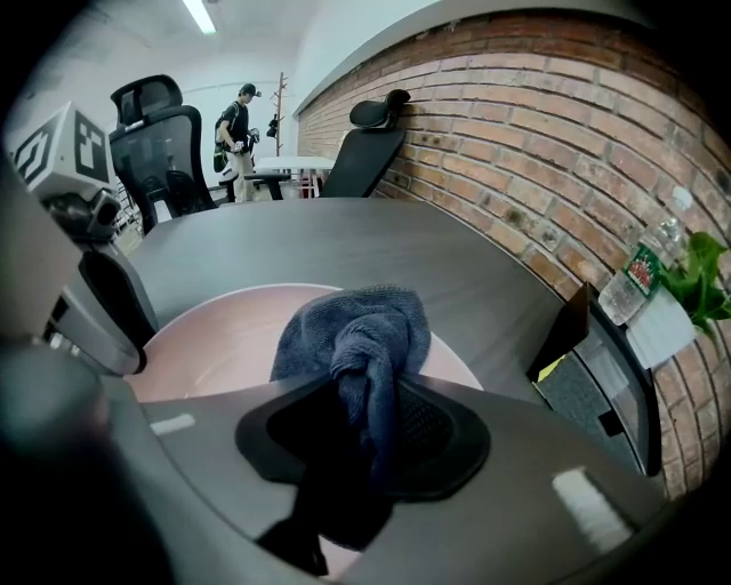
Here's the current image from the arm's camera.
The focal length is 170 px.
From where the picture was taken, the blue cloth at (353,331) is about 4 inches away.
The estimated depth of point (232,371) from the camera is 4 inches.
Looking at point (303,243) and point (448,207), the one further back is point (448,207).
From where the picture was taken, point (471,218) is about 17 inches away.
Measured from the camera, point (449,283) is 9 inches away.
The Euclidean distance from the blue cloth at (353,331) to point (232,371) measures 4 inches.
